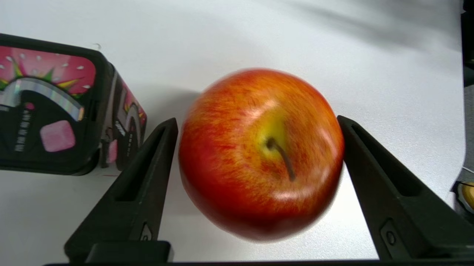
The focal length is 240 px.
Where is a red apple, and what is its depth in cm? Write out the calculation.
Position in the image: (259, 155)
Edges: (240, 237), (281, 72)
Span in the image = √((281 - 240)² + (237 - 72)²) = 170 px
True span ≈ 7.1 cm
Depth = focal length · true span / span in the image = 240 · 7.1 / 170 = 10.0 cm
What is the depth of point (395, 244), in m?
0.074
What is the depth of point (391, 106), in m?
0.192
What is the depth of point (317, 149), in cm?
9.7
